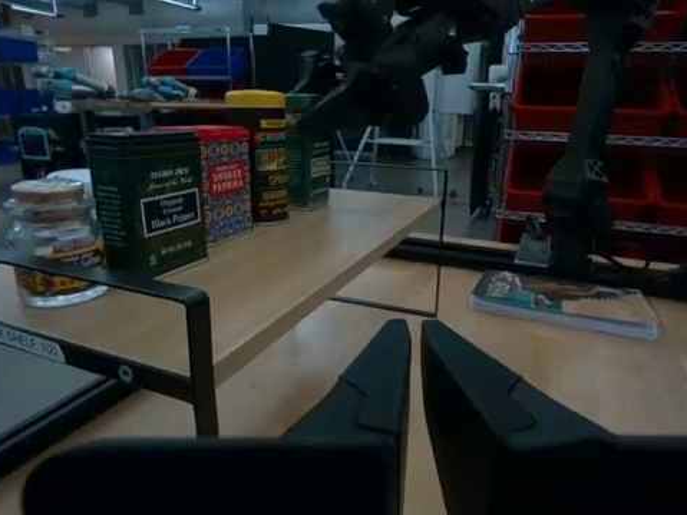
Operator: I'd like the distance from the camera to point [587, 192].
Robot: approx. 625 millimeters
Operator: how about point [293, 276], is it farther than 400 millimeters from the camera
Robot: no
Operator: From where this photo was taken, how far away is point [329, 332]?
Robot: approx. 541 millimeters
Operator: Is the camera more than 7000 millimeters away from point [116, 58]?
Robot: no
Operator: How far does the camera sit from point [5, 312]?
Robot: approx. 237 millimeters
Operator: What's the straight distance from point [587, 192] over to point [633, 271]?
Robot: approx. 153 millimeters
